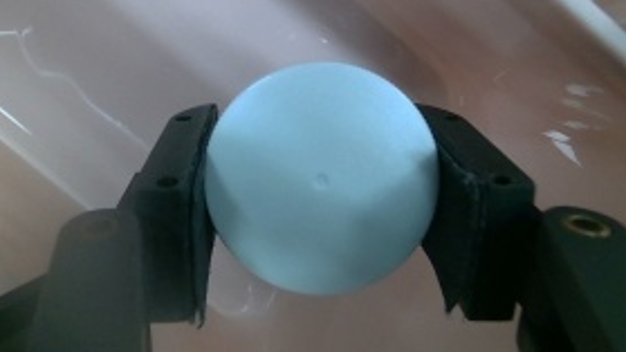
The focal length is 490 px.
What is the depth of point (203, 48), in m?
0.203
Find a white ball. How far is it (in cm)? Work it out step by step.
Location: (321, 171)
Edge pixels: (320, 63), (320, 292)
Size in pixels = 292 - 63 = 229 px
True size ~ 4.0 cm
Distance from the camera = focal length * true size / size in pixels = 490 * 4.0 / 229 = 8.6 cm
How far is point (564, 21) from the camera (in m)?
0.082
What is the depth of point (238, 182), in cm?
8.5
